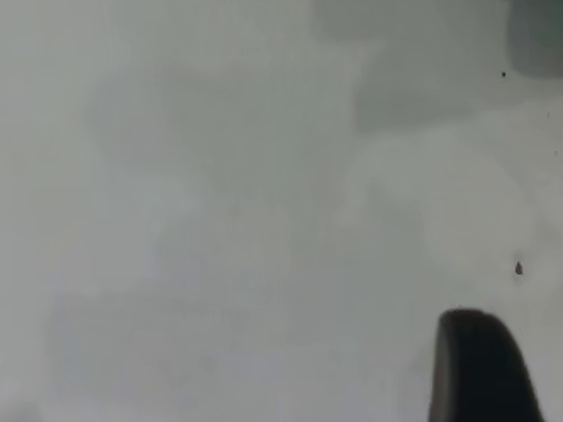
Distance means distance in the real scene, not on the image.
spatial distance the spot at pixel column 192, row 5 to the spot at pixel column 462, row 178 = 12.3 cm
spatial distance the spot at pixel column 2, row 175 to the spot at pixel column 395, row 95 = 15.5 cm
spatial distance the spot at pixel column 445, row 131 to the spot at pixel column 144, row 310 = 14.7 cm
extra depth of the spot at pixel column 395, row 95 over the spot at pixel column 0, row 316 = 10.2 cm
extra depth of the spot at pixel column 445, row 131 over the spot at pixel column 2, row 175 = 10.2 cm
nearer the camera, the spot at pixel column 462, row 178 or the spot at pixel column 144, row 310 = The spot at pixel column 144, row 310
